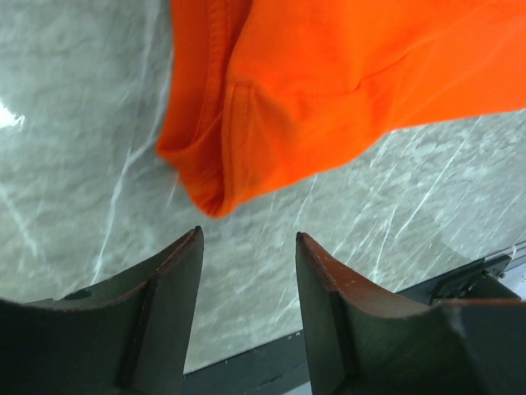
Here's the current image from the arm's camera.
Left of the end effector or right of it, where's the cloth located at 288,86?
Right.
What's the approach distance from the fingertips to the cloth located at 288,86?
63 millimetres.
